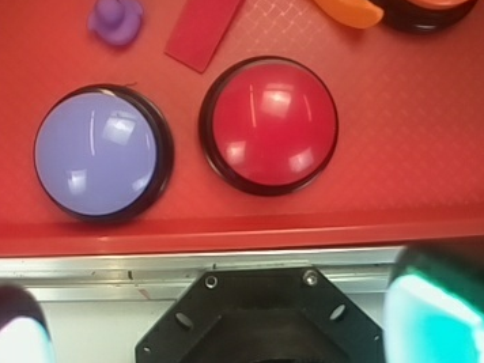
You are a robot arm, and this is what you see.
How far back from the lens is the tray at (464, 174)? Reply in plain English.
Estimated at 29.7 centimetres.
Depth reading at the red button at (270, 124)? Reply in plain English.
Close to 25.9 centimetres.
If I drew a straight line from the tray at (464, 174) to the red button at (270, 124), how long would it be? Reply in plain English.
About 13.9 centimetres.
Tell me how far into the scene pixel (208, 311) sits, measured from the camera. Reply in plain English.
Maybe 27.1 centimetres.
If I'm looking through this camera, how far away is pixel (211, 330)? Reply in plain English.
It's roughly 26.4 centimetres from the lens.
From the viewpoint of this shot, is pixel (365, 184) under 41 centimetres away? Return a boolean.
true
